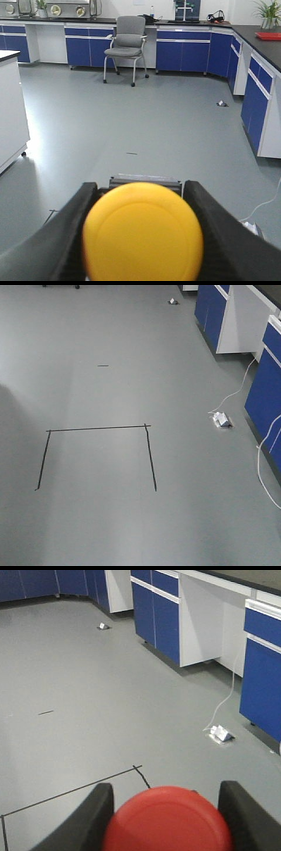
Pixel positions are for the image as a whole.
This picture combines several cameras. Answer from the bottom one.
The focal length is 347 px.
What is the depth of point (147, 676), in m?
2.429
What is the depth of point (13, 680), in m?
2.418
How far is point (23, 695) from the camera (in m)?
2.236
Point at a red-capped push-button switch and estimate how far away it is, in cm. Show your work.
Location: (167, 845)
Edges: (103, 844), (231, 844)
Apparent size = 231 − 103 = 128 px
Actual size ≈ 3.6 cm
Depth = focal length × actual size ÷ apparent size = 347 × 3.6 ÷ 128 = 9.8 cm
